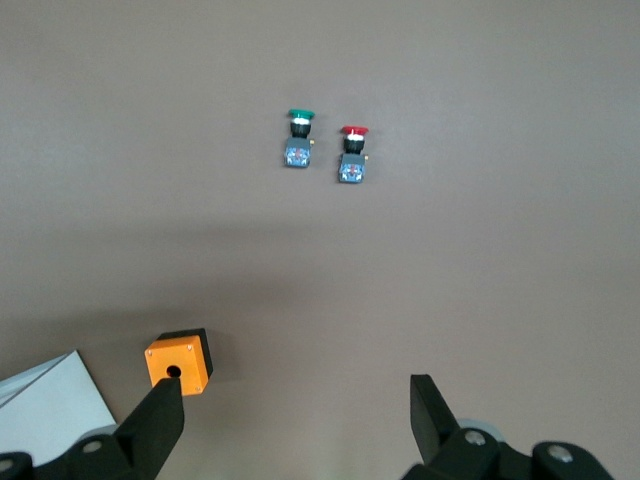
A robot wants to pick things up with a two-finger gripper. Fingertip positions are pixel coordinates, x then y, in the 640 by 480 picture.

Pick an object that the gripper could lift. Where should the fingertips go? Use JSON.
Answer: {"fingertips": [[281, 137], [318, 141]]}

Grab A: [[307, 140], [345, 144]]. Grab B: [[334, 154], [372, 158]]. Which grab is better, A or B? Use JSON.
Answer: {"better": "B", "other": "finger_hits_object"}

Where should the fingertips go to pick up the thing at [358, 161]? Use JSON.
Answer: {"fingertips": [[334, 153], [372, 157]]}

